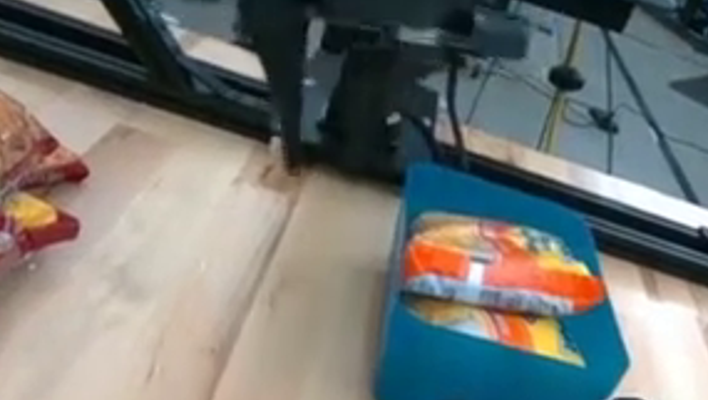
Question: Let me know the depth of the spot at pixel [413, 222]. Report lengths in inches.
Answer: I'd say 19.6 in.

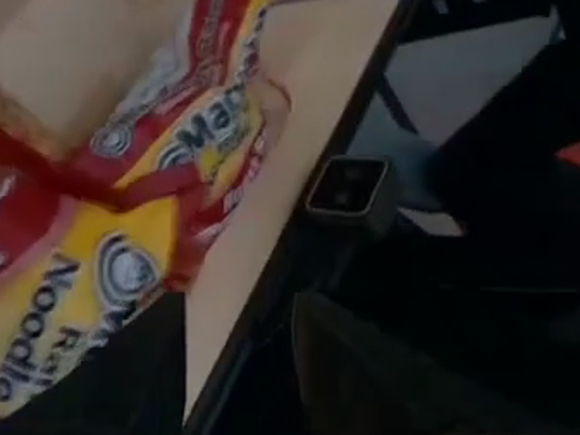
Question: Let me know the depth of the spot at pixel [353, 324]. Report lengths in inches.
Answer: I'd say 3.6 in.

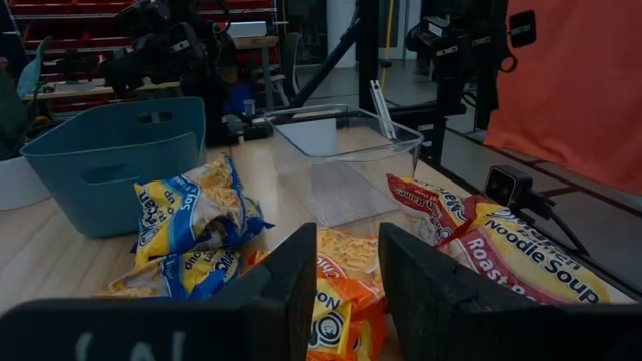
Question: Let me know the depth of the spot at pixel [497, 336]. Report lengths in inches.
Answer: I'd say 1.9 in.

